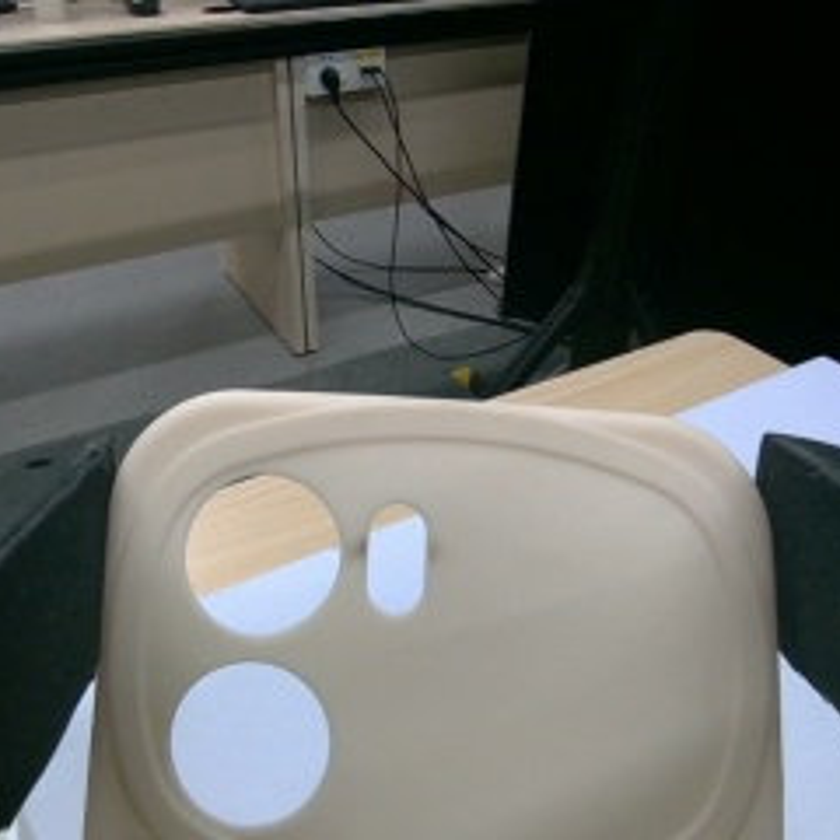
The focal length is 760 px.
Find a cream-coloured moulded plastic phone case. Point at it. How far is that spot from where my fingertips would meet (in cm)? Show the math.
Where the fingertips would meet: at (434, 471), depth ≈ 11.4 cm
Cream-coloured moulded plastic phone case: at (554, 708), depth ≈ 8.6 cm
Ahead = object depth - fingertip depth = 8.6 - 11.4 = -2.8 cm
Right of the fingertips ≈ 1.1 cm
Down from the fingertips ≈ 2.5 cm
Total distance = √(ahead² + right² + down²) = √((-2.8)² + 1.1² + 2.5²) = 3.9 cm
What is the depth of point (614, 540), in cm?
8.7
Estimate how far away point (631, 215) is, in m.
1.342
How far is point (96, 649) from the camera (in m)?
0.087
